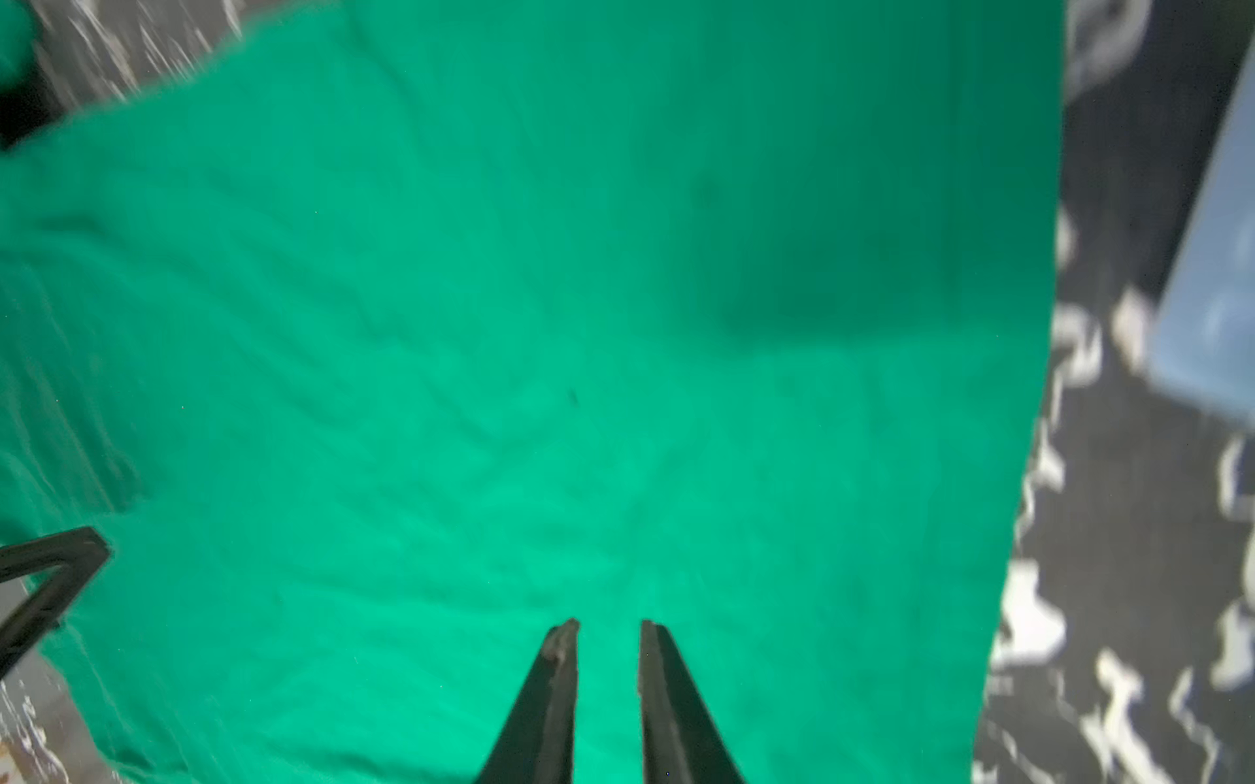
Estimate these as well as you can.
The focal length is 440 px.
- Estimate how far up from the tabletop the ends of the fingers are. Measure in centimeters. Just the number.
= 6.9
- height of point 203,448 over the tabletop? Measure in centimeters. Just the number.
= 0.0
